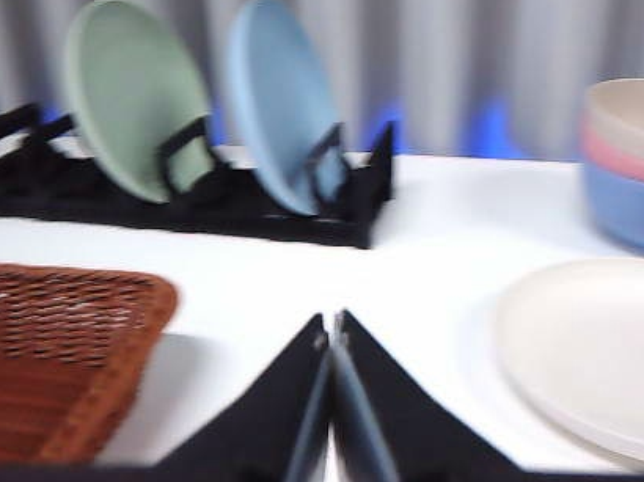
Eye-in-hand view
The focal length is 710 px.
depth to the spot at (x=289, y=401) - 0.095 m.
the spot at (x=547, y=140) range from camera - 0.782 m.
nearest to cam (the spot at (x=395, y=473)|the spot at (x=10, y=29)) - The spot at (x=395, y=473).
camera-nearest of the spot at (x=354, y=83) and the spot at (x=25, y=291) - The spot at (x=25, y=291).
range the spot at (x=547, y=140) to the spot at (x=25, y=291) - 0.562 m.
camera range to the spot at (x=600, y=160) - 0.564 m.
